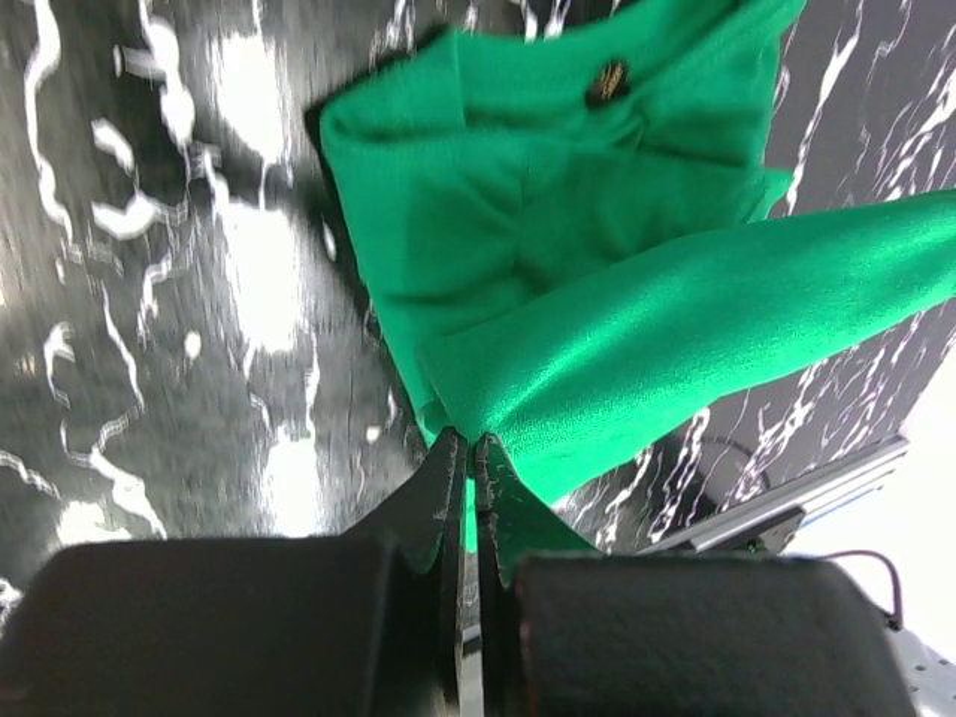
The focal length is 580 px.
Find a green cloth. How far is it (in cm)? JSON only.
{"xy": [652, 317], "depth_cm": 17.3}
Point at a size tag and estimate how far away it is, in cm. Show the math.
Pixel: (608, 85)
Edge pixels: (595, 107), (626, 66)
Apparent span = sqrt((626 - 595)^2 + (107 - 66)^2) = 51 px
Physical span: about 1.9 cm
Depth = focal length * physical span / apparent span = 580 * 1.9 / 51 = 21.6 cm
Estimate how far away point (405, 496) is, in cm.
9.4
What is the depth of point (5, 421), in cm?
18.5
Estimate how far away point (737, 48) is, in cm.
23.3
